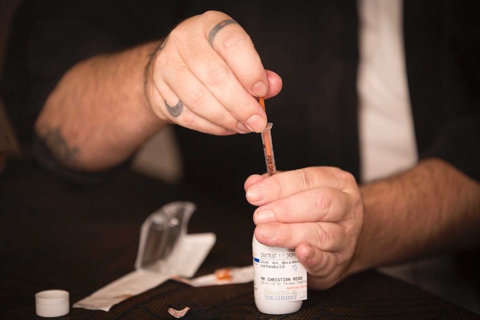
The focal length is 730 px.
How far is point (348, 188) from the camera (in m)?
0.59
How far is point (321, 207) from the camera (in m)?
0.56
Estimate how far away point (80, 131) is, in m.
0.84
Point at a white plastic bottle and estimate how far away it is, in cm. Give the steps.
Pixel: (277, 279)
Opposite edges: (254, 235), (288, 313)
Size in pixels = sqrt((288 - 254)**2 + (313 - 235)**2) = 85 px
True size ~ 6.3 cm
Distance from the camera = focal length * true size / size in pixels = 730 * 6.3 / 85 = 54.1 cm
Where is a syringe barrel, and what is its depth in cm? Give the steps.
Pixel: (268, 149)
Opposite edges: (267, 123), (271, 175)
Size in pixels = sqrt((271 - 267)**2 + (175 - 123)**2) = 52 px
True size ~ 4.1 cm
Distance from the camera = focal length * true size / size in pixels = 730 * 4.1 / 52 = 57.6 cm
